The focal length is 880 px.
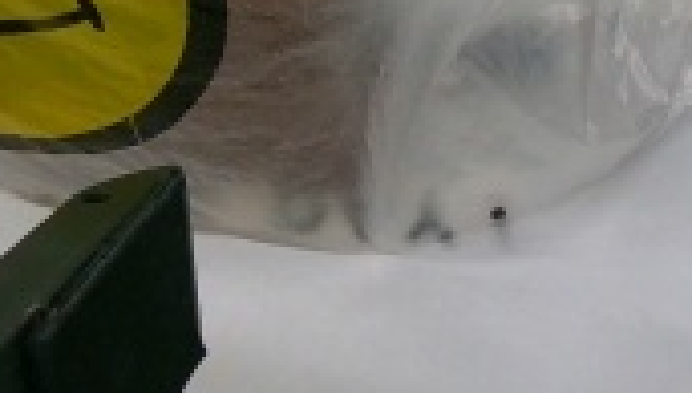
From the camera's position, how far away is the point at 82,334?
0.07 metres

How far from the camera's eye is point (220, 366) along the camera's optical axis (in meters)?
0.17

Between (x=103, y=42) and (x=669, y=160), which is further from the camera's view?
(x=669, y=160)

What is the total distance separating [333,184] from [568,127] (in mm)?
50

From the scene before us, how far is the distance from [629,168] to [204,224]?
9.6cm

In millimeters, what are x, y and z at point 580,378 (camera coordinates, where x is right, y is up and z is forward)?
(44, -34, 159)

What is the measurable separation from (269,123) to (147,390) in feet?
0.28

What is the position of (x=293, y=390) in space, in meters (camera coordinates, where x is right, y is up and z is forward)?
(-0.009, -0.036, 0.168)

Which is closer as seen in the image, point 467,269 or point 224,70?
point 224,70

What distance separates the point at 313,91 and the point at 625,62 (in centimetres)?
7.8

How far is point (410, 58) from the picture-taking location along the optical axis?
0.476ft

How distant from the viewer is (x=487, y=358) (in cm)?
16.5

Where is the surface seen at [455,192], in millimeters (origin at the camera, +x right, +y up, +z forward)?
(23, 1, 181)

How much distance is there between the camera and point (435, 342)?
0.558ft

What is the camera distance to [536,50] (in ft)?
0.53

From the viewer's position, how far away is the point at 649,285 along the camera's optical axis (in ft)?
0.56

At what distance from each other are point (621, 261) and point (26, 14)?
0.401 feet

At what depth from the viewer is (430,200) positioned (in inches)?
7.16

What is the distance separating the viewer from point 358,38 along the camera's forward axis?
0.490ft

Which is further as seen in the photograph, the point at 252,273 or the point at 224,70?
the point at 252,273

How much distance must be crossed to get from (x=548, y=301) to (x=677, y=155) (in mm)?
52
